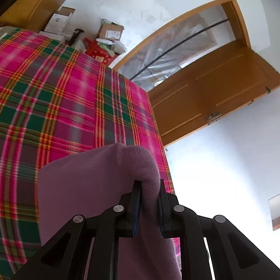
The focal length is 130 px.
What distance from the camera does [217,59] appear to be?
1.40m

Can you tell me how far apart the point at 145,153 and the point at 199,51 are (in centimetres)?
224.2

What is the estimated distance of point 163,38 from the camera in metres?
1.27

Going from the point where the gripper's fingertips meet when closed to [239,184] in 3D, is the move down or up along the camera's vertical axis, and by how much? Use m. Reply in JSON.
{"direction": "down", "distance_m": 0.446}

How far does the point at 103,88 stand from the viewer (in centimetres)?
42.0

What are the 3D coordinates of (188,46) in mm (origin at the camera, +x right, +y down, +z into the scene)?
(680, -1402, 1496)

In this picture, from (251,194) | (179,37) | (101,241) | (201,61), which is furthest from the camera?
(201,61)

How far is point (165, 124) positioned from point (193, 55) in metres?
1.24

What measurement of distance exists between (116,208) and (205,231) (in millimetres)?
57

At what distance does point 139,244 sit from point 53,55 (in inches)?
19.94

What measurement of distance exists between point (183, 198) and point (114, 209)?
5.794 feet

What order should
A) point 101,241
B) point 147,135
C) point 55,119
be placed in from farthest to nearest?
point 147,135, point 55,119, point 101,241

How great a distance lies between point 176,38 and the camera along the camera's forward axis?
1.29m

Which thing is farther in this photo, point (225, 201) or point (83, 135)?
point (225, 201)

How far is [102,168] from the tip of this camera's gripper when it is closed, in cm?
5.6

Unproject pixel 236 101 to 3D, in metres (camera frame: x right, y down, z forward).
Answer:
(1.048, -0.443, 1.142)

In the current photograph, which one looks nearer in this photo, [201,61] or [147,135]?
[147,135]

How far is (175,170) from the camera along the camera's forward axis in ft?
5.75

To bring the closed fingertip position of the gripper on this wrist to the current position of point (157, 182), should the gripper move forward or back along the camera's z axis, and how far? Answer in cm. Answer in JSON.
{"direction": "back", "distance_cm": 2.5}

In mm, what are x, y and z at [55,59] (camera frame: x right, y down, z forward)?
(-272, -258, 297)

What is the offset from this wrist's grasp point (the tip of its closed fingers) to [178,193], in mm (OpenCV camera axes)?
(502, 679, 1519)

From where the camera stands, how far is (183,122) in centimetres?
153.2

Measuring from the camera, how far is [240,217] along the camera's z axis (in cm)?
98.1

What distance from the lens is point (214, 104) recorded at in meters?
1.31

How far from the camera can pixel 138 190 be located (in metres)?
0.10

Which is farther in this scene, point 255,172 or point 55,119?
point 255,172

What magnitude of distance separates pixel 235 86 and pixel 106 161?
167.0 centimetres
